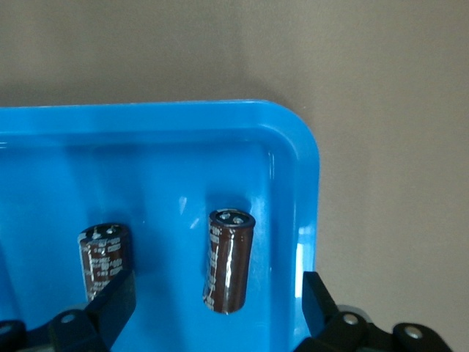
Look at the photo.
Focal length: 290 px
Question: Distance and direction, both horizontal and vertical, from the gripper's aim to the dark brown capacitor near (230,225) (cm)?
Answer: 0.7 centimetres to the right; 3.5 centimetres up

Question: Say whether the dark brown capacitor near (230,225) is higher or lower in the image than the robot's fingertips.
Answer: higher

